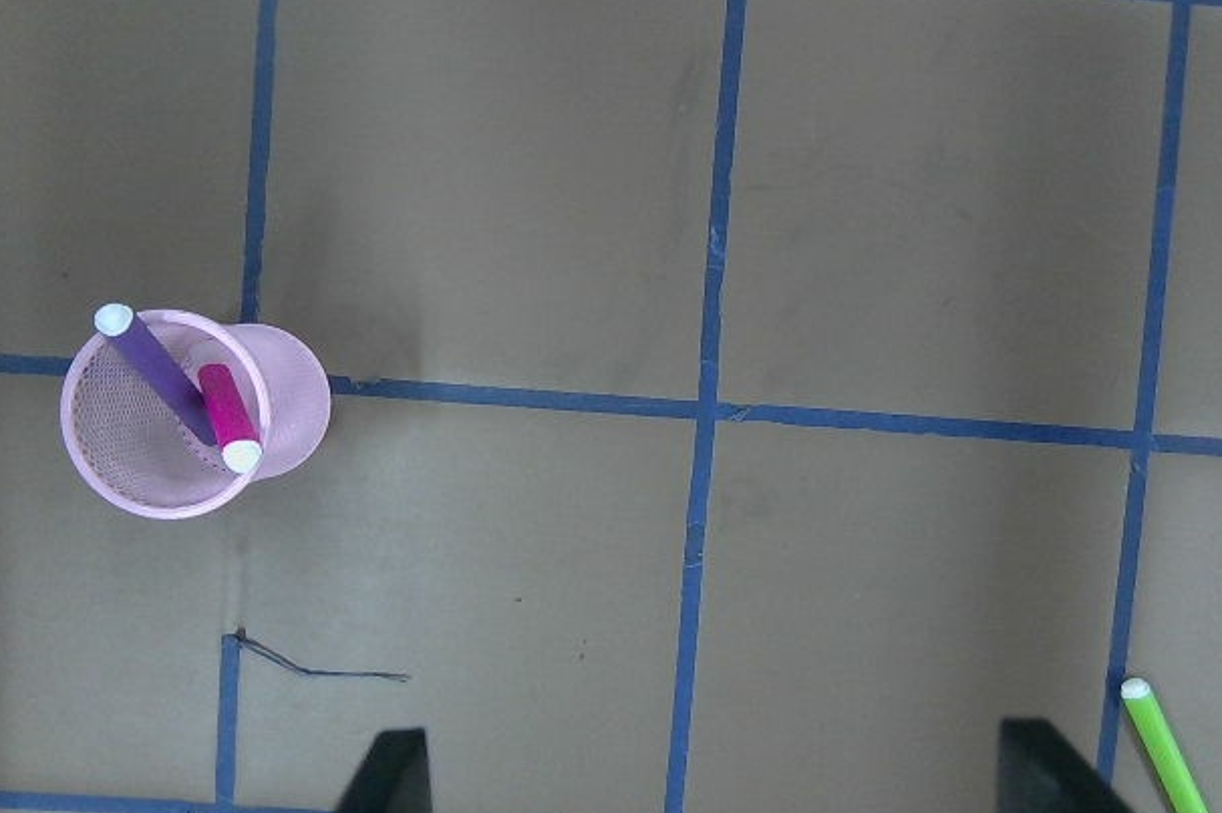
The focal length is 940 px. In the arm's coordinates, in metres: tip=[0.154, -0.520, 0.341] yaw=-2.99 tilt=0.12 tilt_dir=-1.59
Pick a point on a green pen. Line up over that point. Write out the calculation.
Green pen: pixel (1138, 695)
Where the gripper would land: (651, 517)
Offset right in the picture ≈ 0.262 m
Offset up in the picture ≈ -0.102 m
Picture right, in the arm's axes = (cos(yaw), sin(yaw)) = (cos(-2.99), sin(-2.99)) = (-0.989, -0.151)
Picture up, in the arm's axes = (-sin(yaw), cos(yaw)) = (0.151, -0.989)
Move = offset right * picture right + offset up * picture up = 0.262 * (-0.989, -0.151) + (-0.102) * (0.151, -0.989) = (-0.275, 0.061) m
Target = tip + move = (0.154, -0.520) + (-0.275, 0.061) = (-0.121, -0.459) m
Length of the move = sqrt((-0.275)^2 + 0.061^2) = 0.282 m
Lined up before moving (within 0.02 m)? 0.282 >= 0.02, so no
